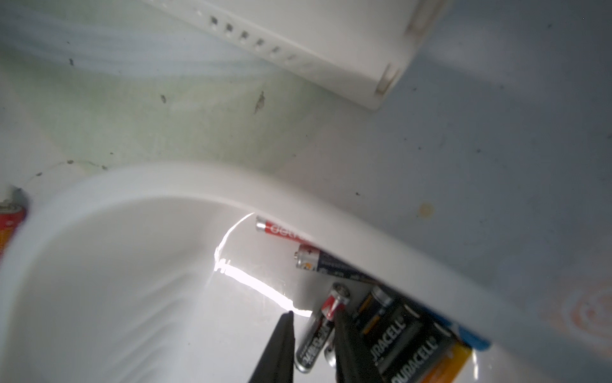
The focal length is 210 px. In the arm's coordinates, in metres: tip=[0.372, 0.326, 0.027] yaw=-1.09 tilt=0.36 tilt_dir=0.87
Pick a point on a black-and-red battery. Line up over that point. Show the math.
Black-and-red battery: at (310, 345)
Spot straight below the gripper: (311, 306)
Error right in the image ≈ 0.001 m
Error up in the image ≈ -0.016 m
Image right, in the arm's axes = (cos(yaw), sin(yaw)) = (cos(-1.09), sin(-1.09)) = (0.462, -0.887)
Image up, in the arm's axes = (-sin(yaw), cos(yaw)) = (0.887, 0.462)
Move = error right × image right + error up × image up = 0.001 × (0.462, -0.887) + (-0.016) × (0.887, 0.462) = (-0.014, -0.008) m
Goal = tip + move = (0.372, 0.326) + (-0.014, -0.008) = (0.358, 0.318) m
Distance to move = √((-0.014)² + (-0.008)²) = 0.016 m
Lined up before the move (within 0.02 m)? 0.016 < 0.02, so yes
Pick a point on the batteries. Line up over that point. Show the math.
Batteries: at (335, 261)
Spot straight below the gripper: (311, 306)
Error right in the image ≈ 0.011 m
Error up in the image ≈ 0.024 m
Image right, in the arm's axes = (cos(yaw), sin(yaw)) = (cos(-1.09), sin(-1.09)) = (0.462, -0.887)
Image up, in the arm's axes = (-sin(yaw), cos(yaw)) = (0.887, 0.462)
Move = error right × image right + error up × image up = 0.011 × (0.462, -0.887) + 0.024 × (0.887, 0.462) = (0.026, 0.001) m
Goal = tip + move = (0.372, 0.326) + (0.026, 0.001) = (0.398, 0.327) m
Distance to move = √(0.026² + 0.001²) = 0.026 m
Lined up before the move (within 0.02 m)? 0.026 ≥ 0.02, so no
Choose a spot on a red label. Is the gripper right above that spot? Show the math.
Red label: at (281, 229)
Spot straight below the gripper: (311, 306)
Error right in the image ≈ -0.014 m
Error up in the image ≈ 0.036 m
Image right, in the arm's axes = (cos(yaw), sin(yaw)) = (cos(-1.09), sin(-1.09)) = (0.462, -0.887)
Image up, in the arm's axes = (-sin(yaw), cos(yaw)) = (0.887, 0.462)
Move = error right × image right + error up × image up = -0.014 × (0.462, -0.887) + 0.036 × (0.887, 0.462) = (0.025, 0.029) m
Goal = tip + move = (0.372, 0.326) + (0.025, 0.029) = (0.397, 0.355) m
Distance to move = √(0.025² + 0.029²) = 0.038 m
Lined up (within 0.02 m)? 0.038 ≥ 0.02, so no
